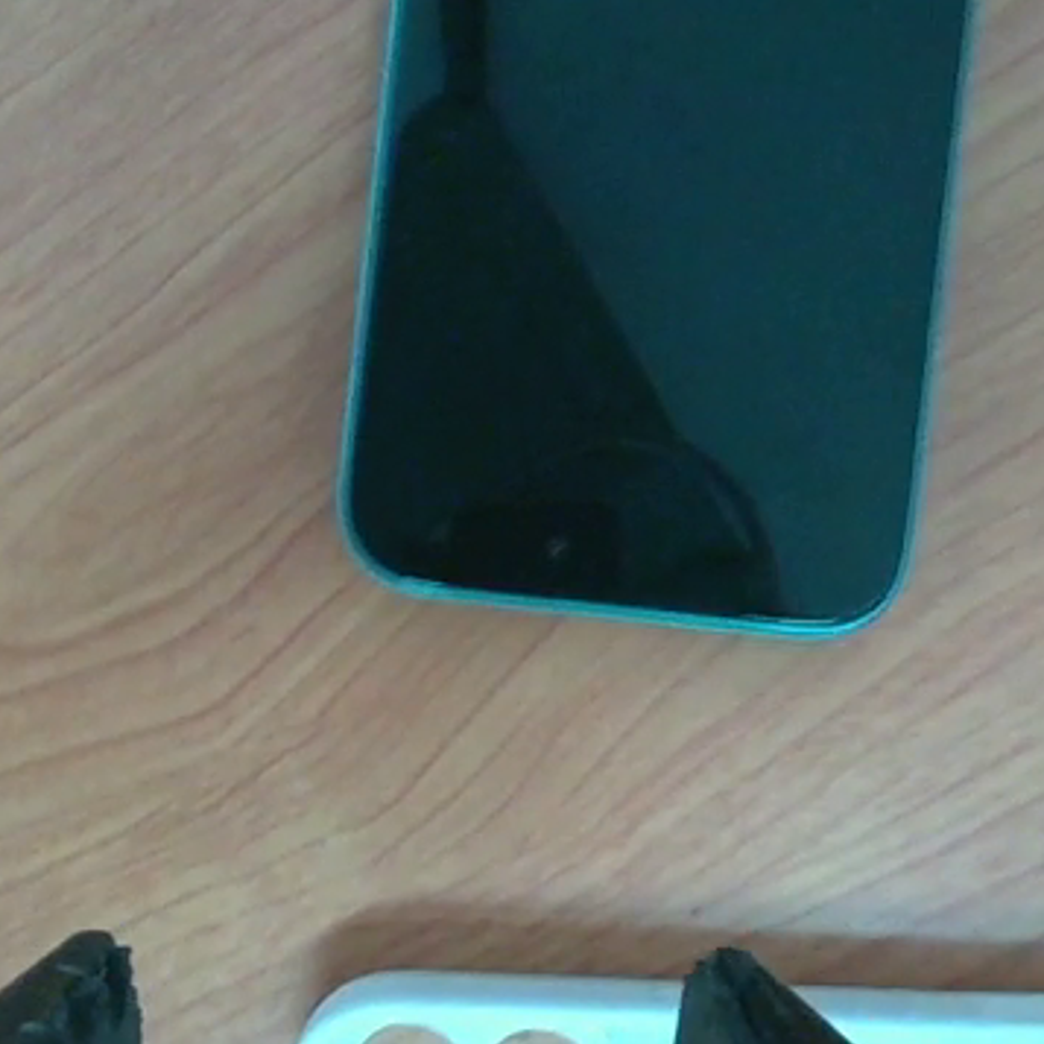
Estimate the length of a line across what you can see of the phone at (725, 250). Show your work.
True size ≈ 7.1 cm
Edge pixels: (372, 212), (939, 273)
Size in the image = √((939 − 372)² + (273 − 212)²) = 570 px
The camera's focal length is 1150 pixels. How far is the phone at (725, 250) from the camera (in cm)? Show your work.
Distance = focal length × true size ÷ size in the image = 1150 × 7.1 ÷ 570 = 14.3 cm
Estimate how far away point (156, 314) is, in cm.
15.8
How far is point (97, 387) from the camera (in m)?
0.159
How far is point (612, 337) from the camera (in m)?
0.144
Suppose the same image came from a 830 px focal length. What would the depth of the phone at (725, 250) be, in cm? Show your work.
Distance = focal length × true size ÷ size in the image = 830 × 7.1 ÷ 570 = 10.3 cm
